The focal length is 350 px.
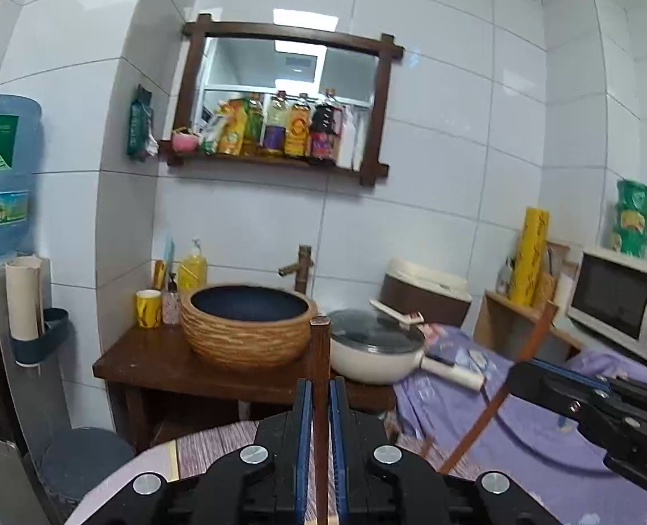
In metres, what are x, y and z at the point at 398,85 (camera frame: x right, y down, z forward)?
(0.267, -0.642, 1.115)

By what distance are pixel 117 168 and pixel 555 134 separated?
5.074 ft

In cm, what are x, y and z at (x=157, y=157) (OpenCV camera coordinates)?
(-56.1, -37.3, 106.1)

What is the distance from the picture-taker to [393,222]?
1.207 m

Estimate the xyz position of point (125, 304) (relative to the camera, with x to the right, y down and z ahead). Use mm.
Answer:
(-596, 113, 919)

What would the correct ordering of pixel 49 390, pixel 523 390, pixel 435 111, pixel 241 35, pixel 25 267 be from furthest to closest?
pixel 435 111
pixel 241 35
pixel 49 390
pixel 25 267
pixel 523 390

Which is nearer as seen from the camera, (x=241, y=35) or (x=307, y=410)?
(x=307, y=410)

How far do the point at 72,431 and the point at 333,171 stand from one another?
114.3cm

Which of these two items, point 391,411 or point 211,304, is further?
point 211,304

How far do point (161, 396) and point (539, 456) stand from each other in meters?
1.069

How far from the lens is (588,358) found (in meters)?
0.691

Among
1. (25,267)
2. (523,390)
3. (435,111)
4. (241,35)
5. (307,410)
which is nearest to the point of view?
(307,410)

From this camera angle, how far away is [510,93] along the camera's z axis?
1151mm

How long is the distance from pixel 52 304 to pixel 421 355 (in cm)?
100.4

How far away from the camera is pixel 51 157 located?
666mm

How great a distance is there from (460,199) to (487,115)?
1.212 ft

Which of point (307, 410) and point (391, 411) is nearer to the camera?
point (307, 410)

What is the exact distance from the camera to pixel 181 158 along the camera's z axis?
1076 millimetres

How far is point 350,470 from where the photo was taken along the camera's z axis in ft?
0.228

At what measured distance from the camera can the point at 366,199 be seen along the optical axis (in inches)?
46.52

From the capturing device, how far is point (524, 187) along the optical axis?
123.1 centimetres

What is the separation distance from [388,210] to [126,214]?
2.794 feet

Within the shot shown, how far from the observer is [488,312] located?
1.280 metres
